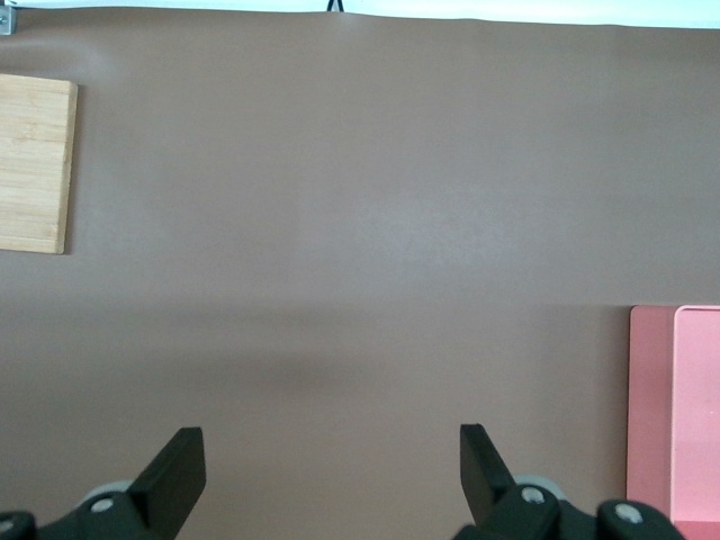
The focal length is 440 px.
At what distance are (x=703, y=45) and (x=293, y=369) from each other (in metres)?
0.72

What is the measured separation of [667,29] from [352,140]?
46.3 centimetres

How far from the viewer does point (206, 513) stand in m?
0.61

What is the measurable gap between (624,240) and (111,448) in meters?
0.78

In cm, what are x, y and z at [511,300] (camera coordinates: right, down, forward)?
(20.6, 4.0, 60.4)

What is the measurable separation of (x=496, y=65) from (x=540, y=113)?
0.295 feet

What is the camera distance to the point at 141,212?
608 mm

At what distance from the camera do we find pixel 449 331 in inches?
23.83

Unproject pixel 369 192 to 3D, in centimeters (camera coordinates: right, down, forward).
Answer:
(0.9, -10.9, 60.5)

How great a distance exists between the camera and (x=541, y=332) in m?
0.60

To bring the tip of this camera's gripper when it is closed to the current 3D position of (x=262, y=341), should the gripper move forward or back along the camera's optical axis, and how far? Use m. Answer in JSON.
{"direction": "forward", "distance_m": 0.443}

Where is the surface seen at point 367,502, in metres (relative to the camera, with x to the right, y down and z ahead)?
(0.006, 0.323, 0.606)

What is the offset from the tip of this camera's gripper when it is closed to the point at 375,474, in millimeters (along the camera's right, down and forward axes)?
(28, 223, 442)

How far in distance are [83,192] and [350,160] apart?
1.241 feet

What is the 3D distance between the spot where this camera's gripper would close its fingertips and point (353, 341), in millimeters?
444

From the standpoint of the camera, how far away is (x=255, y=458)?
0.61 metres

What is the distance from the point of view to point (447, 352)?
60.5 centimetres

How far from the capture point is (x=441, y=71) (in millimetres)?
603

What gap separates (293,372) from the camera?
1.991 ft

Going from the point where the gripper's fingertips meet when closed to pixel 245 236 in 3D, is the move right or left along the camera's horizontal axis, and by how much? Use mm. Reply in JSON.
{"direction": "left", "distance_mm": 152}

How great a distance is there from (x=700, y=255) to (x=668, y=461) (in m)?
0.29

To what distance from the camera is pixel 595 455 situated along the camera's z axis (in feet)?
1.98
